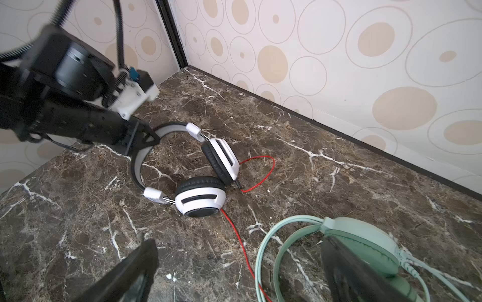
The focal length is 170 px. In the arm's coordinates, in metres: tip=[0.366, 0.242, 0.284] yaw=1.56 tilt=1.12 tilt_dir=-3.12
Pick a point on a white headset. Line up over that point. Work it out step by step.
White headset: at (199, 198)
Where the gripper would land: (249, 273)
Error right in the image ≈ -0.081 m
Error up in the image ≈ 0.097 m
Image right, in the arm's axes = (cos(yaw), sin(yaw)) = (cos(1.56), sin(1.56)) = (0.011, 1.000)
Image up, in the arm's axes = (-sin(yaw), cos(yaw)) = (-1.000, 0.011)
Move = error right × image right + error up × image up = -0.081 × (0.011, 1.000) + 0.097 × (-1.000, 0.011) = (-0.098, -0.080) m
Target = tip + move = (0.366, 0.242) + (-0.098, -0.080) = (0.268, 0.162) m
Length of the move = √((-0.098)² + (-0.080)²) = 0.127 m
Lined up before the move (within 0.02 m)? 0.127 ≥ 0.02, so no
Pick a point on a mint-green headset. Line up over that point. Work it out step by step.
Mint-green headset: at (365, 240)
Where the gripper would land: (249, 273)
Error right in the image ≈ 0.171 m
Error up in the image ≈ 0.031 m
Image right, in the arm's axes = (cos(yaw), sin(yaw)) = (cos(1.56), sin(1.56)) = (0.011, 1.000)
Image up, in the arm's axes = (-sin(yaw), cos(yaw)) = (-1.000, 0.011)
Move = error right × image right + error up × image up = 0.171 × (0.011, 1.000) + 0.031 × (-1.000, 0.011) = (-0.029, 0.171) m
Target = tip + move = (0.366, 0.242) + (-0.029, 0.171) = (0.337, 0.413) m
Length of the move = √((-0.029)² + 0.171²) = 0.173 m
Lined up before the move (within 0.02 m)? 0.173 ≥ 0.02, so no
